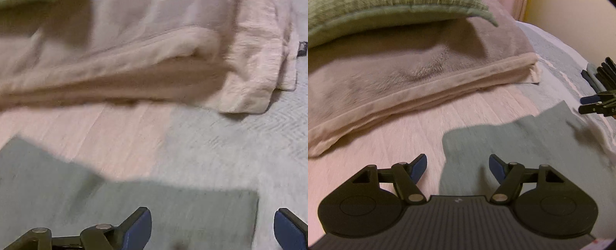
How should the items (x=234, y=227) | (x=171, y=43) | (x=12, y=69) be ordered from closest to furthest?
(x=234, y=227)
(x=171, y=43)
(x=12, y=69)

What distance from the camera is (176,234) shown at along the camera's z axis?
0.660 feet

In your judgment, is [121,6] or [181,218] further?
[121,6]

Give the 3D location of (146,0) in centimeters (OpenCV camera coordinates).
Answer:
(-1.3, -13.9, 30.1)

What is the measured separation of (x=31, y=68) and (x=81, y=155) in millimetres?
171

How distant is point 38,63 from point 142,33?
17.6cm

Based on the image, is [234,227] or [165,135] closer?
[234,227]

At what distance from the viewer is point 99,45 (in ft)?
1.049

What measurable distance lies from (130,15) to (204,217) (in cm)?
22.4

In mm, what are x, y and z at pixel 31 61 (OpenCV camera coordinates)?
(-181, -91, 384)

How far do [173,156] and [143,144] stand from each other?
0.125ft

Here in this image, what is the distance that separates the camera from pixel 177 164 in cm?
24.9

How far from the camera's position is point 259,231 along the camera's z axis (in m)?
0.181

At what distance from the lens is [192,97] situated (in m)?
0.285

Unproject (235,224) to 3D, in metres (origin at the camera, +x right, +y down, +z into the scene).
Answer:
(0.056, 0.072, 0.190)

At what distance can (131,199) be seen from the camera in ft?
0.778

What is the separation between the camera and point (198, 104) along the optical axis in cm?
28.5

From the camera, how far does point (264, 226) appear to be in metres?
0.181

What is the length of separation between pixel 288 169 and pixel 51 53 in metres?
0.319

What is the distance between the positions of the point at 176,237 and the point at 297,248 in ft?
0.406

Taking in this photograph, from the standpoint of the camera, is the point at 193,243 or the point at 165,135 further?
the point at 165,135

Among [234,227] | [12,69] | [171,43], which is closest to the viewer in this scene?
[234,227]

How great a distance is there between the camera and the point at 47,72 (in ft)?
1.204
